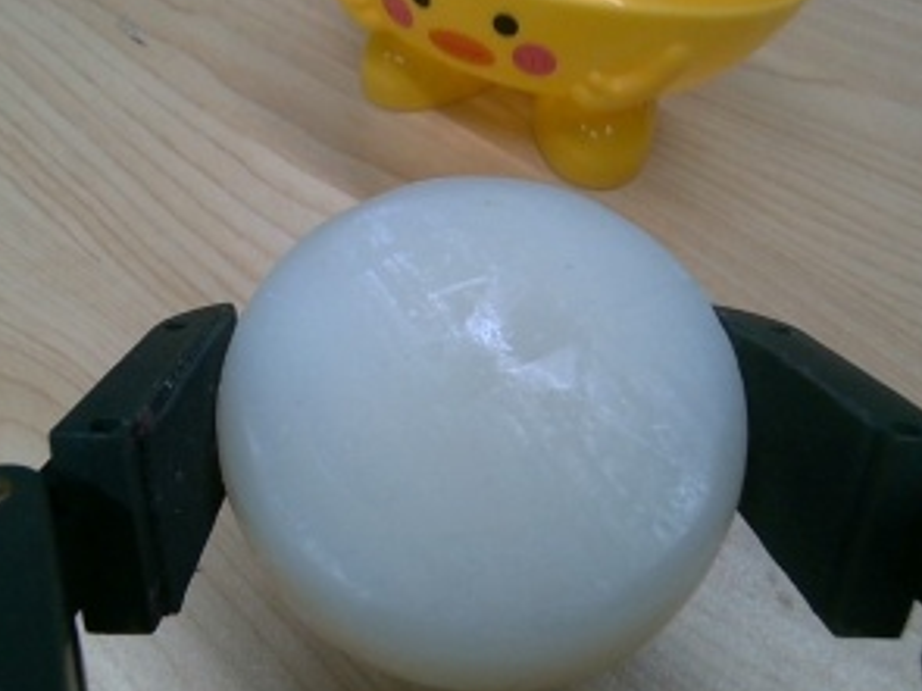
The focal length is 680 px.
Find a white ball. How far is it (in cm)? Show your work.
Pixel: (482, 392)
Opposite edges: (220, 434), (745, 434)
Size in pixels = 745 - 220 = 525 px
Real size ≈ 6.1 cm
Distance = focal length × real size / size in pixels = 680 × 6.1 / 525 = 7.9 cm
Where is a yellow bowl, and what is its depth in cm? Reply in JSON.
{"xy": [598, 29], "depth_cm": 13.7}
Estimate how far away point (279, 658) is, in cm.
12.5
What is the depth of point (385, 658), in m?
0.070
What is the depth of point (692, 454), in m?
0.073
